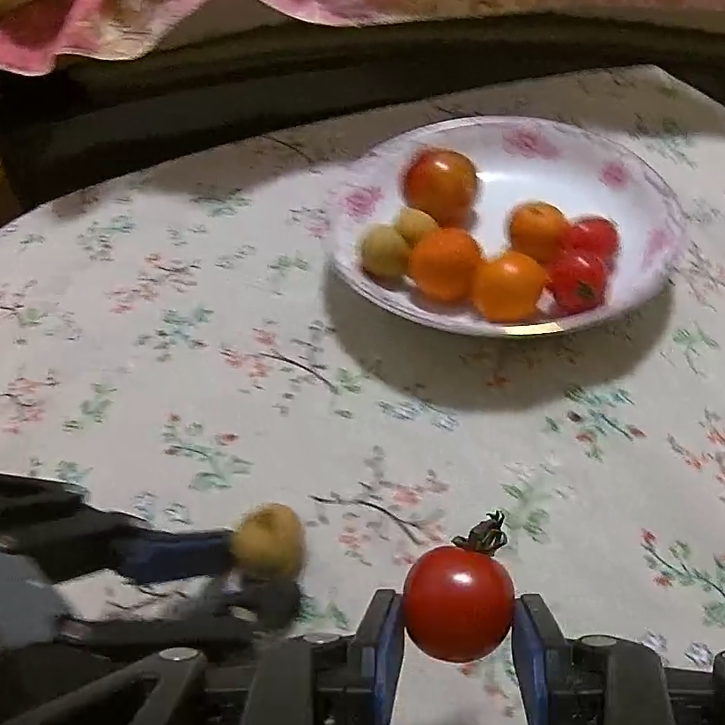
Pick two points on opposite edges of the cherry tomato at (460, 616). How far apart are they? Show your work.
True size ≈ 2.7 cm
Opposite edges: (450, 542), (467, 662)
Apparent size = √((467 − 450)² + (662 − 542)²) = 121 px
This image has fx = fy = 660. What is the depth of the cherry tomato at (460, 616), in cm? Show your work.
Distance from the camera = focal length × true size ÷ apparent size = 660 × 2.7 ÷ 121 = 14.7 cm
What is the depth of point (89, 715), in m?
0.070
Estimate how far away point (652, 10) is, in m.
0.359
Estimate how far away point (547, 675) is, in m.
0.102
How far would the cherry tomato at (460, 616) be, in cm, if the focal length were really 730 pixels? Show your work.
Distance from the camera = focal length × true size ÷ apparent size = 730 × 2.7 ÷ 121 = 16.3 cm
